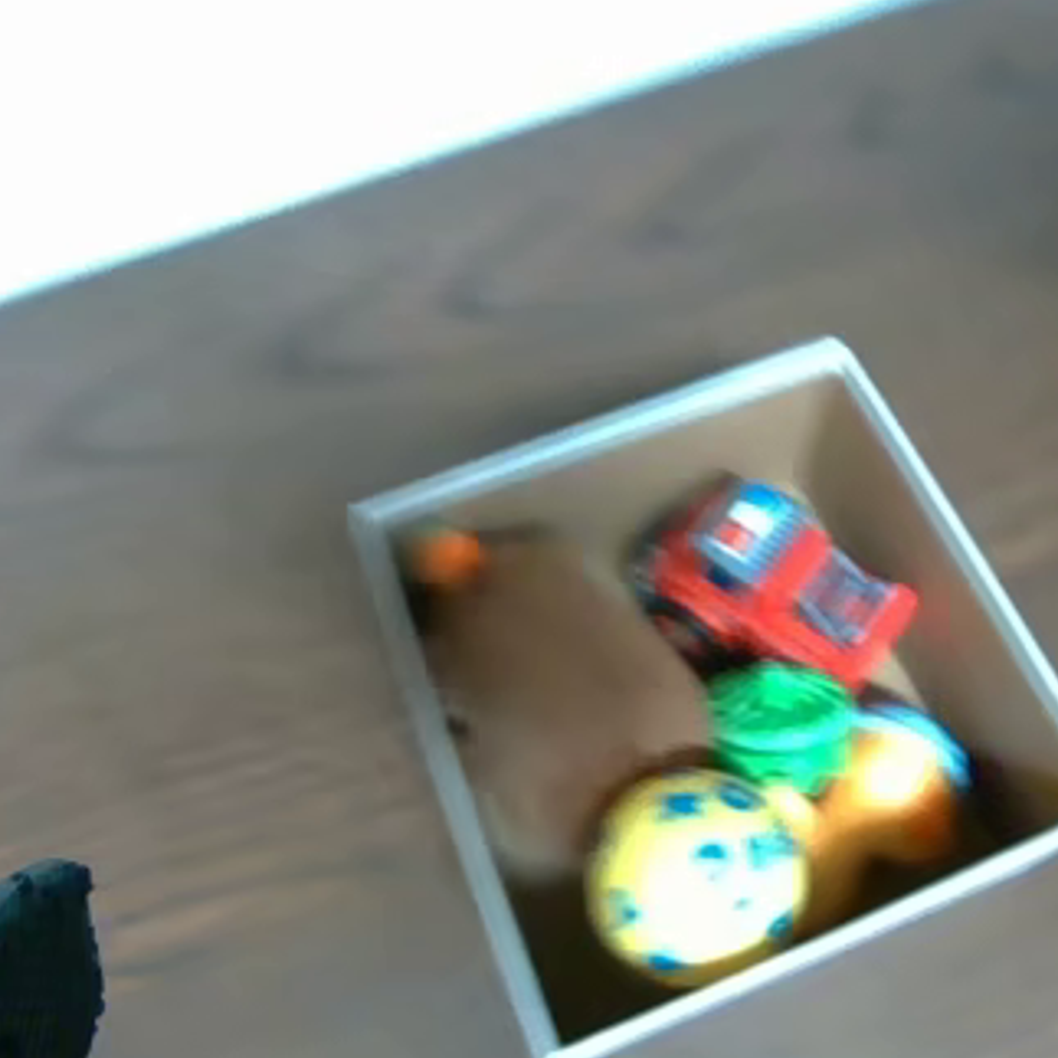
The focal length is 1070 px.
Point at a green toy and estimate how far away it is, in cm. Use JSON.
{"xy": [784, 705], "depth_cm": 36.3}
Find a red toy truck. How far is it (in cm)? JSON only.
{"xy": [748, 581], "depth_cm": 38.4}
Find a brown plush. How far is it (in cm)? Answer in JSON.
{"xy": [571, 692], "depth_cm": 34.8}
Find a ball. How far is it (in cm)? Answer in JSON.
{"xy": [696, 886], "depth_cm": 30.3}
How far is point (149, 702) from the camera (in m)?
0.441
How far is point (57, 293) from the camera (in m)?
0.542
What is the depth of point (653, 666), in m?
0.356
